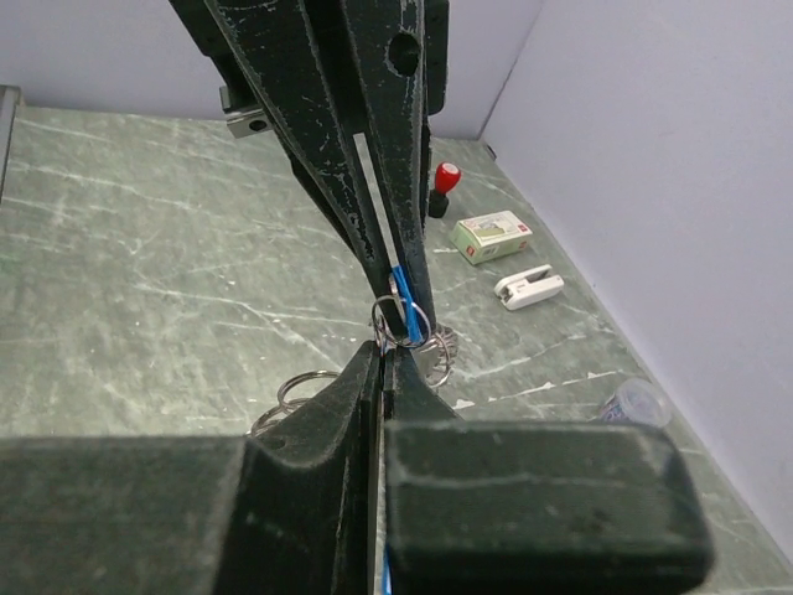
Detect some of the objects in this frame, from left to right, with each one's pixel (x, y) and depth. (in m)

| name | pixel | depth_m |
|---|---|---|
| green and white box | [483, 238] | 0.660 |
| white stapler | [527, 288] | 0.635 |
| clear plastic container | [637, 401] | 0.535 |

